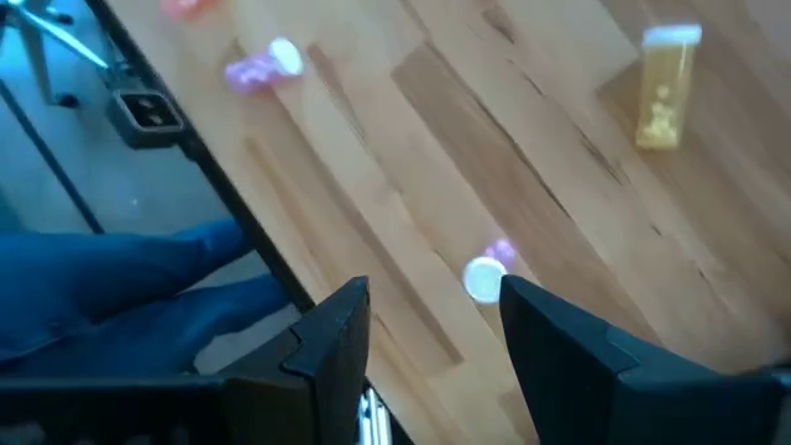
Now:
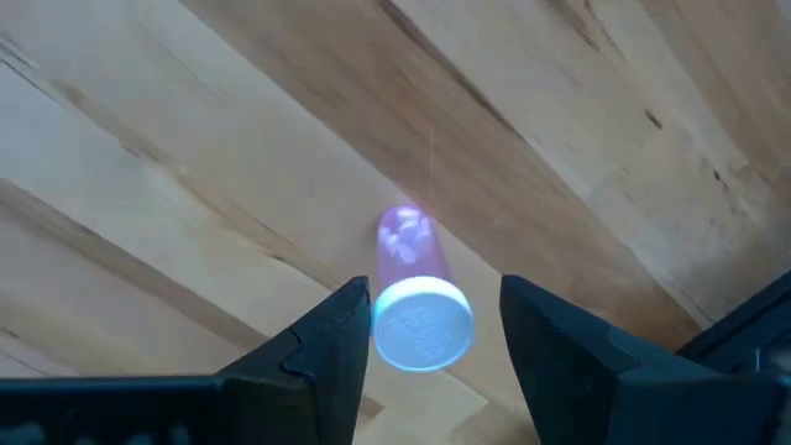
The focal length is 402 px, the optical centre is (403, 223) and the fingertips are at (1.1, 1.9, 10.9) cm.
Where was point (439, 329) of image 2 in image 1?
[492, 279]
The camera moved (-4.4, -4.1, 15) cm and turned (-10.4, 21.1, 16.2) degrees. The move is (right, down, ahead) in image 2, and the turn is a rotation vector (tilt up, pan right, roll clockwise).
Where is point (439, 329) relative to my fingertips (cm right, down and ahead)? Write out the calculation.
Match in image 1: (492, 279)
Lens distortion: small
With the camera's turn undone = (492, 279) rotated by (10.4, -21.1, -16.2) degrees = (345, 200)
Shift in y = 200 - 329 = -129 px
Pixels from centre = 200 - 223 = -23 px
Depth = (focal length * move down - pixels from centre * move ahead) / shift = (402 * (-4.1) - (-23) * 15) / (-129) = (-1648.2 - (-345)) / (-129) = -1303.2 / (-129) = 10.1 cm
Right of the camera = (x - centre x) * depth / focal length = (439 - 403) * 10.1 / 402 = 0.9 cm
Down from the camera = (y - centre y) * depth / focal length = (329 - 223) * 10.1 / 402 = 2.7 cm
From the fingertips = (right, down, depth) - fingertips = (0.9, 2.7, 10.1) - (1.1, 1.9, 10.9) = (-0.2, 0.8, -0.8) cm
Is that point where the fingertips would close? yes
